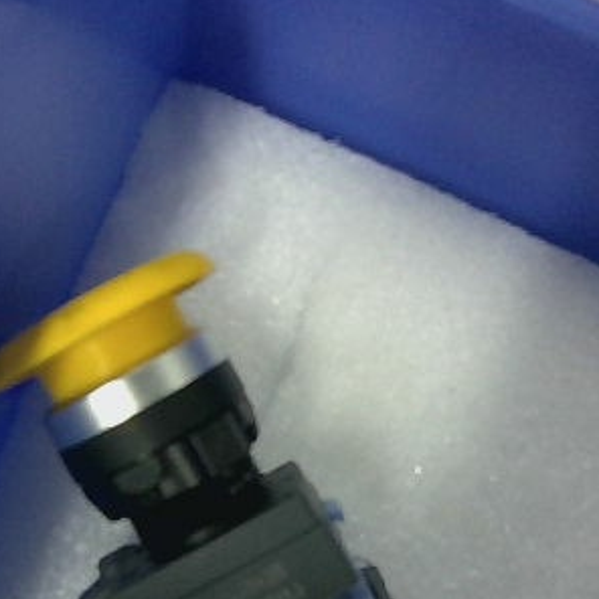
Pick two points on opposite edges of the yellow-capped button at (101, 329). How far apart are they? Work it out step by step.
Physical size ~ 1.2 cm
Edges: (82, 295), (124, 371)
Size in the image = sqrt((124 - 82)**2 + (371 - 295)**2) = 87 px
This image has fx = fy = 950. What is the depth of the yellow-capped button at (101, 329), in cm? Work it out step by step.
Depth = focal length * physical size / size in the image = 950 * 1.2 / 87 = 13.1 cm
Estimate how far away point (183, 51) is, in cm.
17.7
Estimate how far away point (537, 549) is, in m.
0.185
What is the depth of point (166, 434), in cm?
13.3
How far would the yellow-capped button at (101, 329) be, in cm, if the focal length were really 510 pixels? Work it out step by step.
Depth = focal length * physical size / size in the image = 510 * 1.2 / 87 = 7.0 cm
